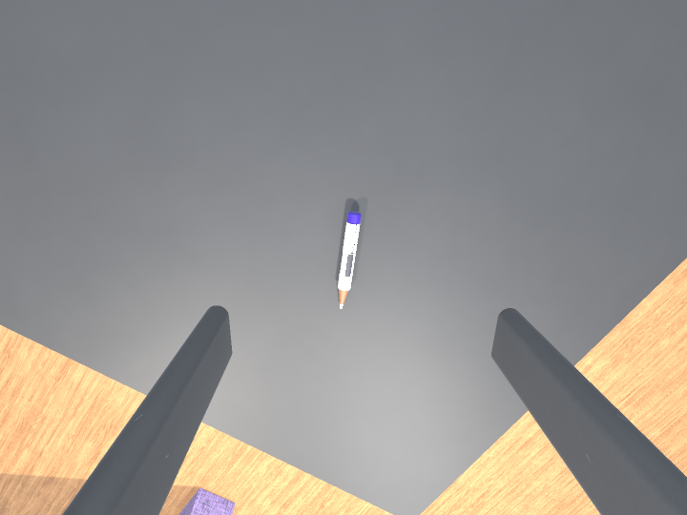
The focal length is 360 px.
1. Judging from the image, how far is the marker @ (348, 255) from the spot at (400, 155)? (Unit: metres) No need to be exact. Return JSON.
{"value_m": 0.10}
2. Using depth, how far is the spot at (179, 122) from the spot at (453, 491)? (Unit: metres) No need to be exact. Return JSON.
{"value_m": 1.72}
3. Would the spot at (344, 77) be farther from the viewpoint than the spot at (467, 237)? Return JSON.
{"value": false}
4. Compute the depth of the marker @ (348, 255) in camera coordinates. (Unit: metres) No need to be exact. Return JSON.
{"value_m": 0.35}
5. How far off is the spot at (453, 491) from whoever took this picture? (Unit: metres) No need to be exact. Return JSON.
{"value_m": 1.51}
